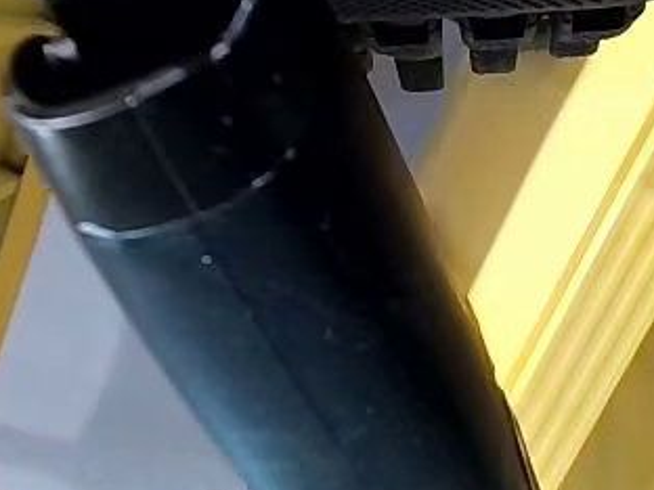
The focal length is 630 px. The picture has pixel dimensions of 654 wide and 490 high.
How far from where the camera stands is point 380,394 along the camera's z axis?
0.07 meters

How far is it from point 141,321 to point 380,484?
0.03 metres

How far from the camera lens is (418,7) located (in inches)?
2.92

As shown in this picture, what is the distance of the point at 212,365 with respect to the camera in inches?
2.51

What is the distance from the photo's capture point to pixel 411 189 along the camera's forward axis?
66 millimetres

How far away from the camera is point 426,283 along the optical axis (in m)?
0.07

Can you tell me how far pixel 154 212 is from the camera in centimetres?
5.5

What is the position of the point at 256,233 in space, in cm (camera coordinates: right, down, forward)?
(-0.6, -0.1, 5.5)

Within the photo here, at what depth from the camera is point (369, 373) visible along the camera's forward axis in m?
0.06

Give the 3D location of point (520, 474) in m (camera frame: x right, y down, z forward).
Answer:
(0.026, 0.031, 0.081)

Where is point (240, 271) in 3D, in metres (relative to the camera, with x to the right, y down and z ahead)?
(-0.007, 0.002, 0.057)

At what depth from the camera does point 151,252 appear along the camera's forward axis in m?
0.06

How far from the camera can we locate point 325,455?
6.9cm
